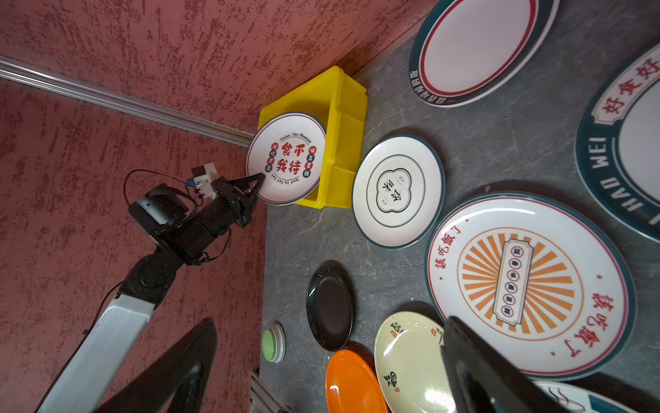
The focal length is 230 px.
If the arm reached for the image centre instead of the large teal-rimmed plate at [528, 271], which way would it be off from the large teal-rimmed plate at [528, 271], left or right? left
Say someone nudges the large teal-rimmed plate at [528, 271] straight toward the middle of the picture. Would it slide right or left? left
